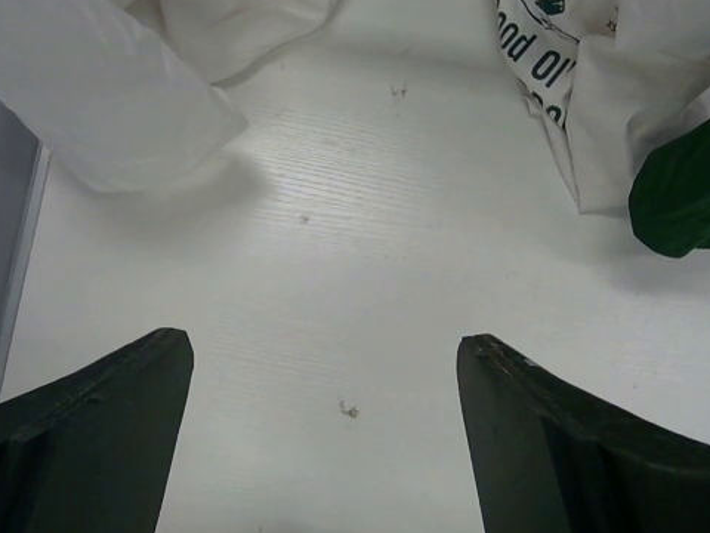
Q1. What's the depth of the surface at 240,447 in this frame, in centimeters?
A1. approx. 45.9cm

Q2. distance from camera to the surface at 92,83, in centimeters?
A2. approx. 30.3cm

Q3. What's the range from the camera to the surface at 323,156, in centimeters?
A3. approx. 49.0cm

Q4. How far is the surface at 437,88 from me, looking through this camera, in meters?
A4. approx. 0.499m

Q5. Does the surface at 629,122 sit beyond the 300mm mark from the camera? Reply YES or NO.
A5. YES

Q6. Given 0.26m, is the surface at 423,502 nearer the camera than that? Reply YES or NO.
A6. NO

